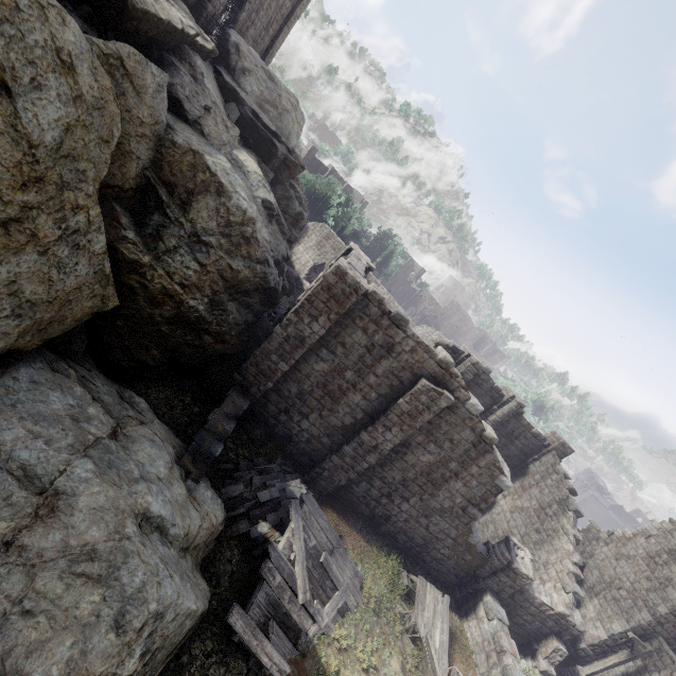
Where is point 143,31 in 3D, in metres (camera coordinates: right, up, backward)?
(-5.07, 8.01, -8.85)

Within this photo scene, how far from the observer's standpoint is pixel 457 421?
1288 centimetres

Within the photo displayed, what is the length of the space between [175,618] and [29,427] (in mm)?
4518

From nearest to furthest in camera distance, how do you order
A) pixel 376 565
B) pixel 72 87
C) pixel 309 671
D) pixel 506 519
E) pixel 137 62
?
1. pixel 72 87
2. pixel 137 62
3. pixel 309 671
4. pixel 376 565
5. pixel 506 519

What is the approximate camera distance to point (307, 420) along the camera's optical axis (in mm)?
13536

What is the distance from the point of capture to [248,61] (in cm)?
1708

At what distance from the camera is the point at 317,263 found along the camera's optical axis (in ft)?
120

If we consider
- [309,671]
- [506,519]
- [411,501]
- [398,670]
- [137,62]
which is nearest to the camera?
[137,62]

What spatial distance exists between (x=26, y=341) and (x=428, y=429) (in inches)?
478

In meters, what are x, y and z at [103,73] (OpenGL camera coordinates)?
(-4.65, 5.24, -6.72)

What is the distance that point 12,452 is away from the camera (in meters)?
6.11

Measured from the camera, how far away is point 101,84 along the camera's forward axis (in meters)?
6.73

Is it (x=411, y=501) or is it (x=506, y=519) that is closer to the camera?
(x=411, y=501)

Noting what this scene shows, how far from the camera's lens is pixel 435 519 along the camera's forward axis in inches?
578

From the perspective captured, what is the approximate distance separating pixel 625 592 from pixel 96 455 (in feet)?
88.9

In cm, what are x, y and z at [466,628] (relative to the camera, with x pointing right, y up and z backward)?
(556, -1256, -1470)

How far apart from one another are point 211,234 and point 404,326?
22.5 feet

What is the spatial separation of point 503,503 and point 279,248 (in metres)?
22.1

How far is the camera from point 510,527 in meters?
21.6

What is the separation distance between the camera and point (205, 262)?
33.6 feet

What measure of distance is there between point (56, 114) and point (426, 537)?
18084 mm

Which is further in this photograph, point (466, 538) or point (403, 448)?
point (466, 538)
